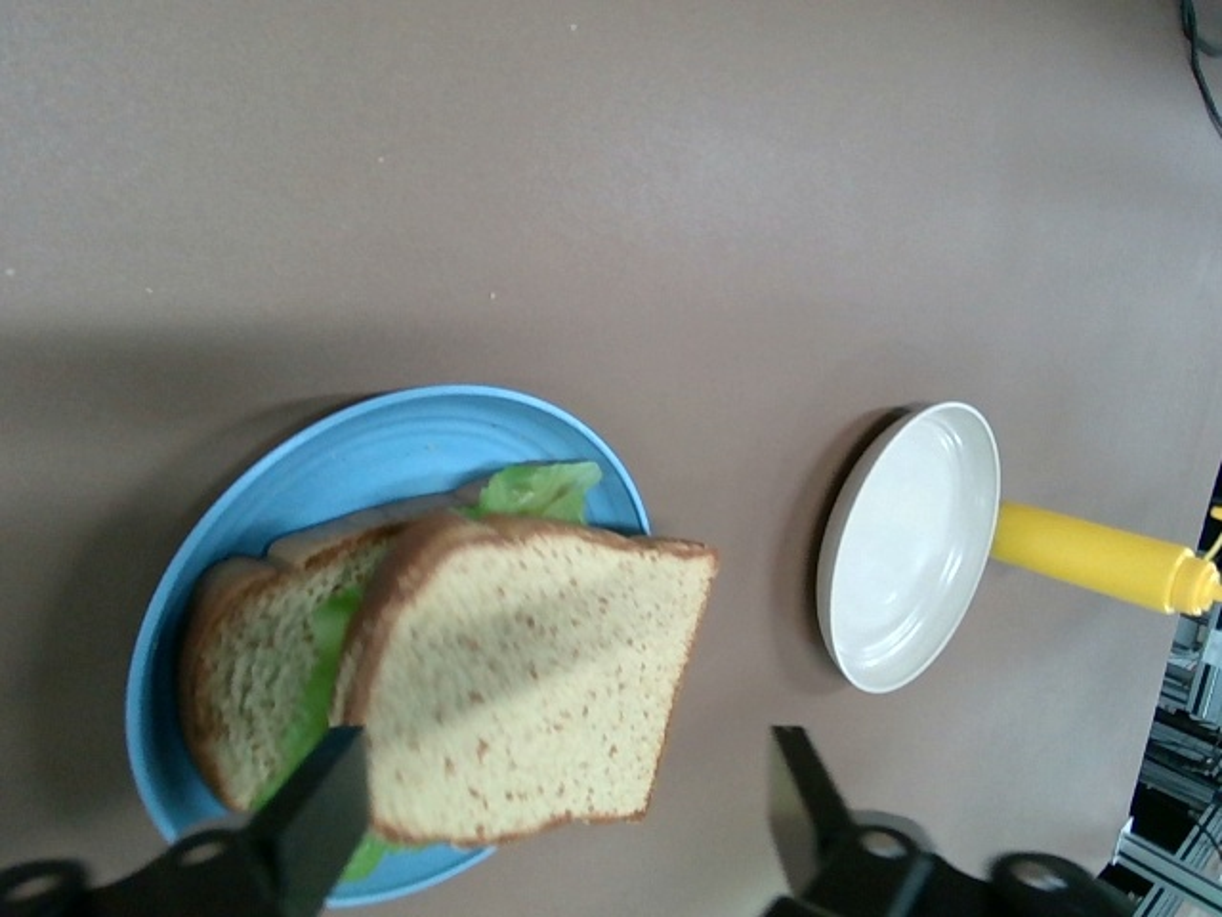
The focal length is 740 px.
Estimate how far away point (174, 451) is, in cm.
22.4
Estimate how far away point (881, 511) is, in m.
0.477
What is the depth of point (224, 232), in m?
0.218
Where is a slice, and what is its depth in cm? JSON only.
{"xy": [520, 648], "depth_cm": 25.0}
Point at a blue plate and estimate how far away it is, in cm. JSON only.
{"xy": [417, 440], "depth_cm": 26.2}
